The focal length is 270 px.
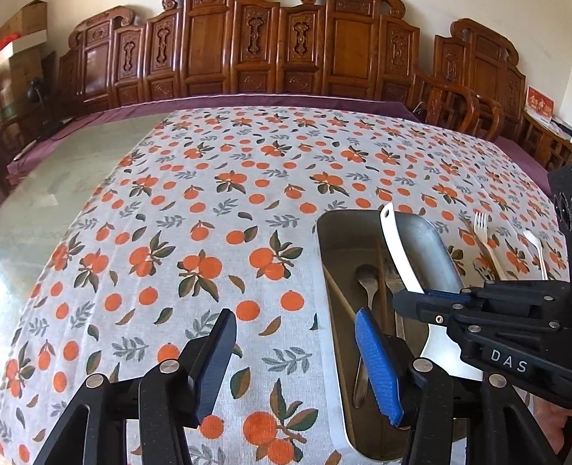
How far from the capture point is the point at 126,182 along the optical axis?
14.78 inches

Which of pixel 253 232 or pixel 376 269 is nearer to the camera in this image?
pixel 376 269

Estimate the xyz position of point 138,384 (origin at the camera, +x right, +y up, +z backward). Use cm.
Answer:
(-4.6, -4.6, -6.4)

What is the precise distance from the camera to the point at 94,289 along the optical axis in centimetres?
22.9

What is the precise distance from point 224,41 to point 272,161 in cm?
106.9

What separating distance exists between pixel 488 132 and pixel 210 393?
1.080 meters

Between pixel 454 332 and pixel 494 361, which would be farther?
pixel 454 332

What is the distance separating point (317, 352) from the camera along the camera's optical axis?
0.200 meters

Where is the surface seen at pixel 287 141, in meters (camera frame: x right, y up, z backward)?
(0.002, 0.167, -0.476)

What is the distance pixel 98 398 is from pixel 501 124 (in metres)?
1.107

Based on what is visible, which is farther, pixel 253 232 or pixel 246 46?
pixel 246 46

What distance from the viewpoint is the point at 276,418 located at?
15.9 centimetres

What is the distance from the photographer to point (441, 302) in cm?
14.0

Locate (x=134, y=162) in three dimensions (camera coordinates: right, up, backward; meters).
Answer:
(-0.280, 0.131, -0.427)

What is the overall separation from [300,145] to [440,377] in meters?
0.453

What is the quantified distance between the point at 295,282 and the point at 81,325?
8.84 inches

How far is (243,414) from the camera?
0.524 ft

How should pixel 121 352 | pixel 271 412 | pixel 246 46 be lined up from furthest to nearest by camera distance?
pixel 246 46 → pixel 121 352 → pixel 271 412

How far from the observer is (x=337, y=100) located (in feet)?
3.615

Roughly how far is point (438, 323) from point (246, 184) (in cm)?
29.9

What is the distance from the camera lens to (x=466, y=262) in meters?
0.273

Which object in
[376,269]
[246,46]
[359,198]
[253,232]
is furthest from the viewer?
[246,46]

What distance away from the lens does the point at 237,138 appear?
1.597ft
